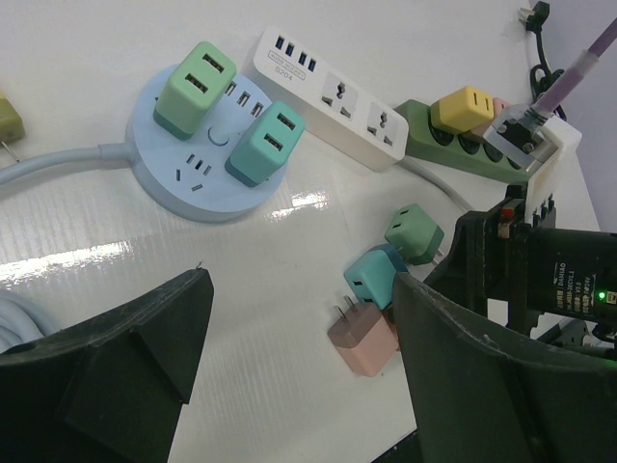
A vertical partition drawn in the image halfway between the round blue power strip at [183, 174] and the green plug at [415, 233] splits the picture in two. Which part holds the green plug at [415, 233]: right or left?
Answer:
right
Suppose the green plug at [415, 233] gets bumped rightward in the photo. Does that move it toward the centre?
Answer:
no
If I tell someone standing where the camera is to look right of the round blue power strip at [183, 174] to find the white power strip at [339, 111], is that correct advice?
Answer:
yes
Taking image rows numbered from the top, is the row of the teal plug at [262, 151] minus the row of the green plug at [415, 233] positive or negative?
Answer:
negative
